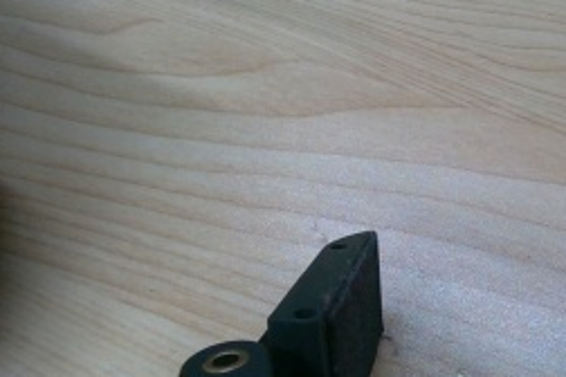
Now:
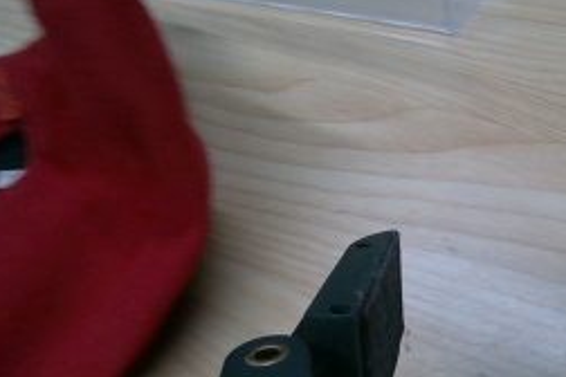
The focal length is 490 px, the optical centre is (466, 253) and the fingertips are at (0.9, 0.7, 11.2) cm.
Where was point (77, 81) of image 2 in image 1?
out of view
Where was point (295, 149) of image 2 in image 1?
[125, 109]
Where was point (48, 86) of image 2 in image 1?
out of view
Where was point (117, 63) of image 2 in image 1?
out of view
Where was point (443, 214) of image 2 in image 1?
[314, 195]
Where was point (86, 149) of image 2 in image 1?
out of view
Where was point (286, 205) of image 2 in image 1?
[108, 182]
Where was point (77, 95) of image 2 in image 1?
out of view
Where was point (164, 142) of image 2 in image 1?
out of view
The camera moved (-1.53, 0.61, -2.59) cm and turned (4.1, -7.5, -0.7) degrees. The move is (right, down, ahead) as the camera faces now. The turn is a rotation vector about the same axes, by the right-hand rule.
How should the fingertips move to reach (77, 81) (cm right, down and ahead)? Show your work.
Match in image 1: out of view, so can't triangulate
Depth by eye ~ 16.0 cm
Right of the camera = (x - centre x) * depth / focal length = (77 - 466) * 16.0 / 490 = -12.7 cm
Down from the camera = (y - centre y) * depth / focal length = (81 - 253) * 16.0 / 490 = -5.6 cm
From the fingertips = (right, down, depth) - fingertips = (-12.7, -5.6, 16.0) - (0.9, 0.7, 11.2) = (-13.6, -6.3, 4.8) cm
Between the fingers? no
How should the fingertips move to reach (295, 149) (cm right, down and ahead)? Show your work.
Match in image 1: (125, 109)
Lens distortion: small
Corrected for the turn = (125, 109) rotated by (-4.1, 7.5, 0.7) degrees = (219, 152)
Parallax in x = 219 - 295 = -76 px
Pixels from centre = 219 - 466 = -247 px
Depth = (focal length * move right - pixels from centre * move ahead) / parallax = (490 * (-1.53) - (-247) * (-2.59)) / (-76) = (-749.7 - 639.73) / (-76) = -1389.43 / (-76) = 18.3 cm
Right of the camera = (x - centre x) * depth / focal length = (295 - 466) * 18.3 / 490 = -6.4 cm
Down from the camera = (y - centre y) * depth / focal length = (149 - 253) * 18.3 / 490 = -3.9 cm
From the fingertips = (right, down, depth) - fingertips = (-6.4, -3.9, 18.3) - (0.9, 0.7, 11.2) = (-7.3, -4.6, 7.1) cm
Between the fingers? no
